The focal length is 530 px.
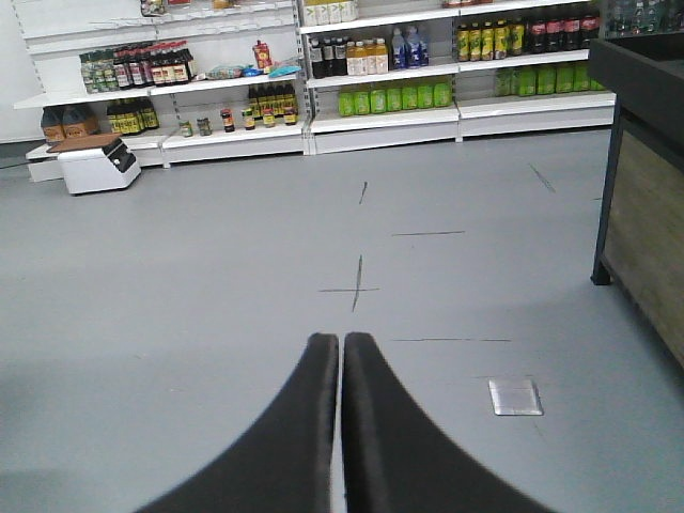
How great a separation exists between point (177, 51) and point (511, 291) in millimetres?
2500

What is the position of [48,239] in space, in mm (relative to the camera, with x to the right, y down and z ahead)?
(-1415, -9, 2613)

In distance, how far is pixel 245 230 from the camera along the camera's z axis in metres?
2.440

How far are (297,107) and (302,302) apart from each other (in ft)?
6.778

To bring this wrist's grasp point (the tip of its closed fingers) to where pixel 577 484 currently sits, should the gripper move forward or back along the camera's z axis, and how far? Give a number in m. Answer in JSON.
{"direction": "forward", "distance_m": 1.009}

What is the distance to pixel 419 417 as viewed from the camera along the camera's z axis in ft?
0.267

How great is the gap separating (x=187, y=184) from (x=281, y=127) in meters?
0.709

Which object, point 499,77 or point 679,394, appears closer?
point 679,394

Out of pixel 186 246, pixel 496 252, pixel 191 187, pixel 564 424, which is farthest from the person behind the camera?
pixel 191 187

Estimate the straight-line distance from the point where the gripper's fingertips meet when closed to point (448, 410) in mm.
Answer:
1314

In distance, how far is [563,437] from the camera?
1234 mm

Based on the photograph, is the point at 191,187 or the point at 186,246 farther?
the point at 191,187

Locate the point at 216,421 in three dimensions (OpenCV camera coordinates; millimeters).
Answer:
(-321, 474, 1402)

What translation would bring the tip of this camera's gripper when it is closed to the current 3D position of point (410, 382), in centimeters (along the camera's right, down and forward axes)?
(19.7, 35.3, 132.7)

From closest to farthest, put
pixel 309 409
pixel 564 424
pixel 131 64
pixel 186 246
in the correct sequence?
pixel 309 409
pixel 564 424
pixel 186 246
pixel 131 64

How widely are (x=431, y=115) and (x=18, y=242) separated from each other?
2.341 metres

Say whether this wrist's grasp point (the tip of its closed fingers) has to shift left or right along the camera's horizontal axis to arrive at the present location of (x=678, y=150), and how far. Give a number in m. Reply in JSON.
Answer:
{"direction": "right", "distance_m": 0.751}

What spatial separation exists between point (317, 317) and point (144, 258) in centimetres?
96.2

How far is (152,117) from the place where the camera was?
3.686 meters

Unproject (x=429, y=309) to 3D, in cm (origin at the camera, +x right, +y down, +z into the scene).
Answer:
(29.4, 22.1, 172.5)

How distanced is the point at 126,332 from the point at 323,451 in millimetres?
1906

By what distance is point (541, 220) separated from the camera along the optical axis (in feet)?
7.172

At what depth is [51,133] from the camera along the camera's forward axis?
11.611ft

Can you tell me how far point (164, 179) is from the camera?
3.239 meters

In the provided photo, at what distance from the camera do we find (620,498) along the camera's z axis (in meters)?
1.090

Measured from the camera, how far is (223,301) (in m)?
1.913

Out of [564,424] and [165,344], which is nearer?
[564,424]
